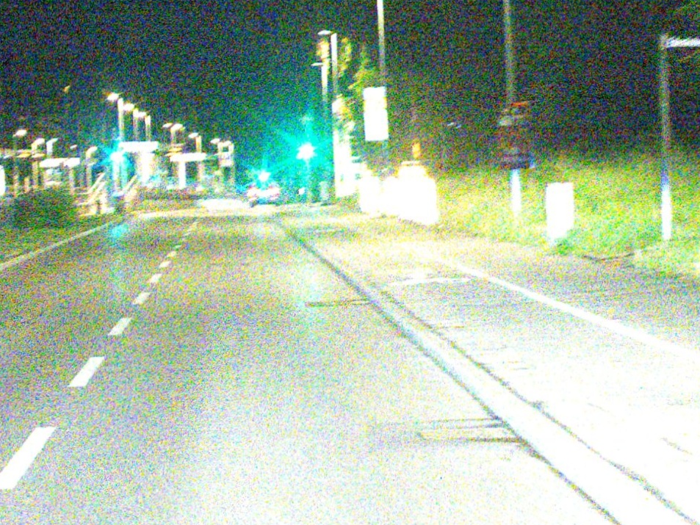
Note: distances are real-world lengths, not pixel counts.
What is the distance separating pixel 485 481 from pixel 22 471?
2.75 metres

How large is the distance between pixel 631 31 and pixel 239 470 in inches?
2485

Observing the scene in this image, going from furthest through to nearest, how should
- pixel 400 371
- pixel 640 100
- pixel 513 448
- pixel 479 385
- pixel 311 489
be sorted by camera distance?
1. pixel 640 100
2. pixel 400 371
3. pixel 479 385
4. pixel 513 448
5. pixel 311 489

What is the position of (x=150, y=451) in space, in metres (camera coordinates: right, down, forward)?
(-1.16, 1.10, 14.75)

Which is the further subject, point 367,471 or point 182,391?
point 182,391

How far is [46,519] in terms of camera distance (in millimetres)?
11827

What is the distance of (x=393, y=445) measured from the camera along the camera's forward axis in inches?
579

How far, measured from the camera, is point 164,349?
23675 mm

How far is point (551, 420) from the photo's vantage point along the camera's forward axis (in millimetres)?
14956

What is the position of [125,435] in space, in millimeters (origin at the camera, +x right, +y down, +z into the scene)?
(-1411, 1078, 15876)

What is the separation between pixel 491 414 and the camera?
1640cm

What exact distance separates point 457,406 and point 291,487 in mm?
4280

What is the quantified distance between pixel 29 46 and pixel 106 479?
57064 millimetres

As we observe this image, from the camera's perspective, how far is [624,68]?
239ft

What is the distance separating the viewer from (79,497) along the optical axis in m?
12.7

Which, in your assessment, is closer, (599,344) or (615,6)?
(599,344)

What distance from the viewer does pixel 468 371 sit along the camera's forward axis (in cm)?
1912

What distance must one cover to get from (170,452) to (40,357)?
27.2 ft

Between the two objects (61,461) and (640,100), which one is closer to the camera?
(61,461)

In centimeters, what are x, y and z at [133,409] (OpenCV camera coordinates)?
(-151, 101, 1757)

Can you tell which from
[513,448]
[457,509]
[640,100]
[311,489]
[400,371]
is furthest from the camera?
[640,100]

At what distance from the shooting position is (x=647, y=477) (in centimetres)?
1199

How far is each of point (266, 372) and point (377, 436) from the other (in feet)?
17.3
